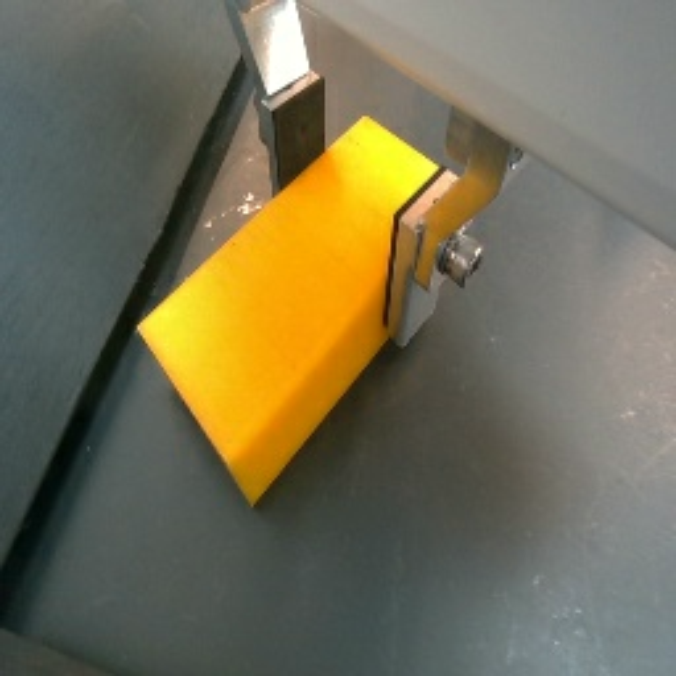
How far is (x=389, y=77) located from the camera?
21.6 centimetres

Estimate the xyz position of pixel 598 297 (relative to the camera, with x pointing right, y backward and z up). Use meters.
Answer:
(0.097, -0.148, 0.011)

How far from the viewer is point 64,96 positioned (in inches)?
5.92

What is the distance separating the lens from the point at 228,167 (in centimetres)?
19.3

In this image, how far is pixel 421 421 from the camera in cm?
13.3

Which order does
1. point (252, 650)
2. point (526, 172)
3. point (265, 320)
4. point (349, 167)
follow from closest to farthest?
point (252, 650) < point (265, 320) < point (349, 167) < point (526, 172)

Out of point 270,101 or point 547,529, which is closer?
point 547,529

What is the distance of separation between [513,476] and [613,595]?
0.032m

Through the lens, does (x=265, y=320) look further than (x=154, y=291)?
No

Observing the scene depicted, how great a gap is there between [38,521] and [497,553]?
137 mm

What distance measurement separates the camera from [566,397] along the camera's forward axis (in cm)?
13.2

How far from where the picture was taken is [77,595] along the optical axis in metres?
0.117

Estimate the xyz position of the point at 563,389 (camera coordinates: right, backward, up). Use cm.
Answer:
(7.6, -13.4, -1.3)

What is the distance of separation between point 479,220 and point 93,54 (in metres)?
0.162

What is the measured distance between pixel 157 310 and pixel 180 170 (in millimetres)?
63

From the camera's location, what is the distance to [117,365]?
0.492ft

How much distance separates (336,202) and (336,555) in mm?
89

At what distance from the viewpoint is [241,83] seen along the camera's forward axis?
0.727ft

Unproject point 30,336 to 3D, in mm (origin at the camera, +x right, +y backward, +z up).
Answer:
(-94, -128, 0)

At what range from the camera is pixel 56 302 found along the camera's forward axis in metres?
0.135

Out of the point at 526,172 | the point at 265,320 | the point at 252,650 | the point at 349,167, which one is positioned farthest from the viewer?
the point at 526,172

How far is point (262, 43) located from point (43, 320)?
9.8 centimetres

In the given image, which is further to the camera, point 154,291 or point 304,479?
point 154,291
